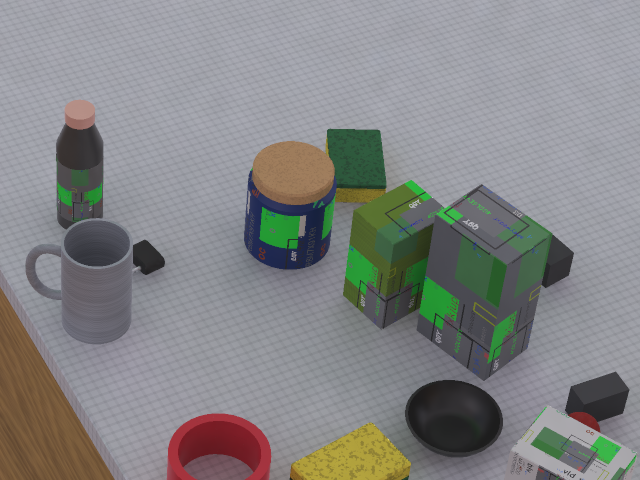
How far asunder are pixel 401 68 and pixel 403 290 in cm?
39.9

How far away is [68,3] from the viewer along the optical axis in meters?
2.447

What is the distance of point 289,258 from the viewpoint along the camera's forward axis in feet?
7.041

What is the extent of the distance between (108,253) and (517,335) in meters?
0.410

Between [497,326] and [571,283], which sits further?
[571,283]

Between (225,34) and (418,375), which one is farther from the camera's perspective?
(225,34)

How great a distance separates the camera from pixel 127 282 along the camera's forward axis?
203.7 cm

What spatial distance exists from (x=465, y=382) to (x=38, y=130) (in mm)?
570

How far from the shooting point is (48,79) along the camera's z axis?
7.704 feet

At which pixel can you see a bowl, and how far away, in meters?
[453, 418], 2.034 meters

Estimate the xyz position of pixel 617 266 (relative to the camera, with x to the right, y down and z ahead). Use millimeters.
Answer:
(311, 28, 2208)

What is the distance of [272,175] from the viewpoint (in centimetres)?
210.8

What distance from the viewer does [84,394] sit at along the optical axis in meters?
2.024

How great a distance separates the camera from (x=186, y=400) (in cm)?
202.9

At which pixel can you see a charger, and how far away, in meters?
(146, 258), 2.141 meters

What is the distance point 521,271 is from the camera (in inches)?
78.57

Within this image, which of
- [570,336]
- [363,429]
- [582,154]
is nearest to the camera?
[363,429]

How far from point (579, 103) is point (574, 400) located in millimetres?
475

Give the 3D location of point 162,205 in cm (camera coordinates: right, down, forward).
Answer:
(-16.5, -3.6, 221.9)
